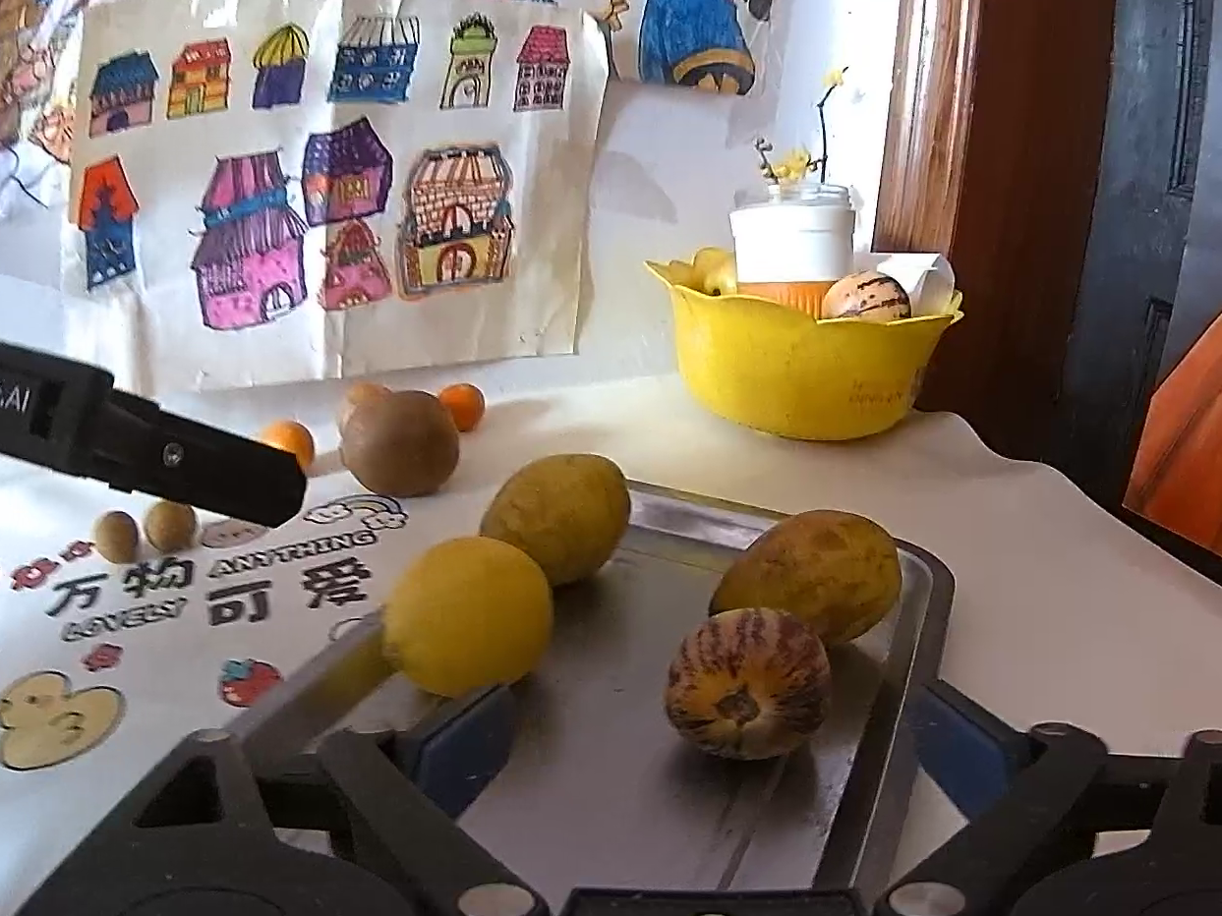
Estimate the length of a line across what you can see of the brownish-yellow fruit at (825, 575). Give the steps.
True size: about 6.0 cm
Edge pixels: (744, 552), (898, 596)
Size in pixels = sqrt((898 - 744)^2 + (596 - 552)^2) = 160 px
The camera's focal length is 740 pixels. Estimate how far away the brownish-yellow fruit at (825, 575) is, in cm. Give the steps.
Distance from the camera = focal length * true size / size in pixels = 740 * 6.0 / 160 = 27.8 cm
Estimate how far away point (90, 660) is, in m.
0.223
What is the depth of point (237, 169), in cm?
34.8
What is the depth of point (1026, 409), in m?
0.677
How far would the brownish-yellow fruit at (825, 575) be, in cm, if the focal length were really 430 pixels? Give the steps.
Distance from the camera = focal length * true size / size in pixels = 430 * 6.0 / 160 = 16.1 cm
